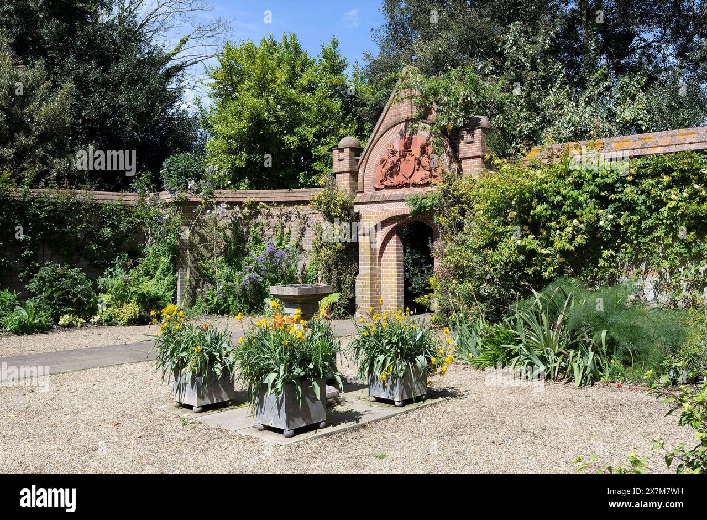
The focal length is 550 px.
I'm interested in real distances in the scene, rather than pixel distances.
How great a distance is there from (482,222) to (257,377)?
19.2 ft

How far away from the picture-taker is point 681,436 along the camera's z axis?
4.76m

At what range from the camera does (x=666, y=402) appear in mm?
2698

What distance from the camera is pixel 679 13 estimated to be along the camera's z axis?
16.5m

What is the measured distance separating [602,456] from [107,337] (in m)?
9.71

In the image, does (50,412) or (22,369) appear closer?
(50,412)

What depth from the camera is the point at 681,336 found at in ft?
21.1

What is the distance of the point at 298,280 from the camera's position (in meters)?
14.5

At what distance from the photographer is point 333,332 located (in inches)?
237

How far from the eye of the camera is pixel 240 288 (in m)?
14.0

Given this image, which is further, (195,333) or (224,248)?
(224,248)

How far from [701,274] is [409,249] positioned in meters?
8.29

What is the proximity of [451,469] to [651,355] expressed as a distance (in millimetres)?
3756

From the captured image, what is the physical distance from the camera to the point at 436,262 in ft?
39.3

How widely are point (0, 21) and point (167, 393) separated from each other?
1622 centimetres

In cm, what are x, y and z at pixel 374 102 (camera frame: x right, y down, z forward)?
(68, -511, 1784)

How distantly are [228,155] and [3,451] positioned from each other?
1469 cm

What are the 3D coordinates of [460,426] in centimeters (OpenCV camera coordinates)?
(101, 158, 520)

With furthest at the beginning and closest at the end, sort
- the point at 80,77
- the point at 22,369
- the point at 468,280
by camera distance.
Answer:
the point at 80,77 → the point at 468,280 → the point at 22,369

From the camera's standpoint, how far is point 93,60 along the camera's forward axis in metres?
18.4

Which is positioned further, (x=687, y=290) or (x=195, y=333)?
(x=687, y=290)

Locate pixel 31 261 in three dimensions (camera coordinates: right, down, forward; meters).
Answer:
(-7.15, 0.04, 12.15)

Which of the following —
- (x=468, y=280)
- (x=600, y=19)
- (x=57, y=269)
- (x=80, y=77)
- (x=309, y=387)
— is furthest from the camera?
(x=80, y=77)
